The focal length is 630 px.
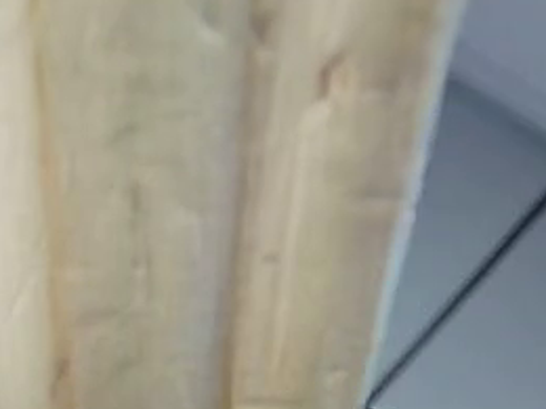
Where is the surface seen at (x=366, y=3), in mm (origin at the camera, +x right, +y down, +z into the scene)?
(6, -13, 48)

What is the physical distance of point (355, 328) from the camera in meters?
0.057

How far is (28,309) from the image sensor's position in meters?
0.051

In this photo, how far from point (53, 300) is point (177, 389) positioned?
0.014 m

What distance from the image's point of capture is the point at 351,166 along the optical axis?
5.3 centimetres

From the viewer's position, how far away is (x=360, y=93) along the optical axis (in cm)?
5.1

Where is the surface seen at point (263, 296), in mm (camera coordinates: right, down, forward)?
(-1, 8, 54)

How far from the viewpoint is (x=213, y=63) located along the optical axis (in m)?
0.047

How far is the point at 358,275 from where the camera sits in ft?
0.184

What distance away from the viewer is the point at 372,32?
0.049 meters

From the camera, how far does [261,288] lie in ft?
0.178

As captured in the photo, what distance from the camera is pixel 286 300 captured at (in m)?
0.055

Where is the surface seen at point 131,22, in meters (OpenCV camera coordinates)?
(-0.010, -0.012, 0.045)

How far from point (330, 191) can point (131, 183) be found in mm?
16
